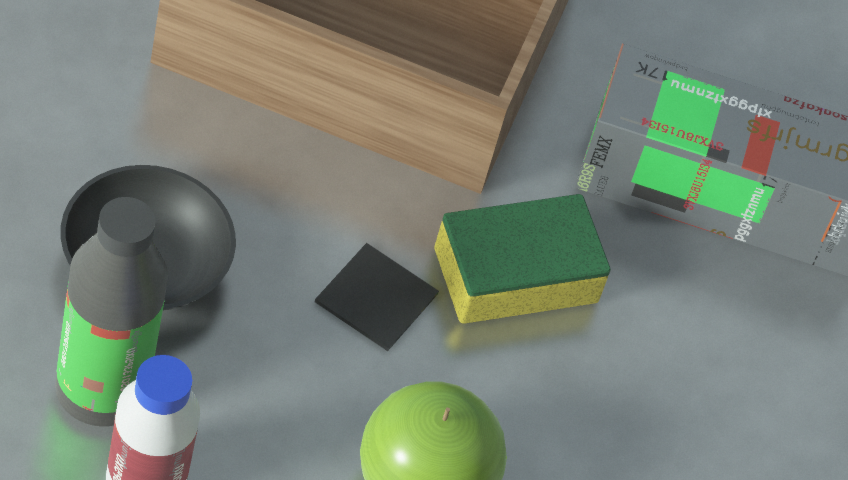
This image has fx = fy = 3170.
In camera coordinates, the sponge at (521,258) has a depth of 188 centimetres.
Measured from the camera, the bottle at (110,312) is 171 centimetres away.
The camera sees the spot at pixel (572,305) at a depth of 191 centimetres.
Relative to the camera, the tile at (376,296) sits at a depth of 189 centimetres.
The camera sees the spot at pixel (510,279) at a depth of 187 centimetres.
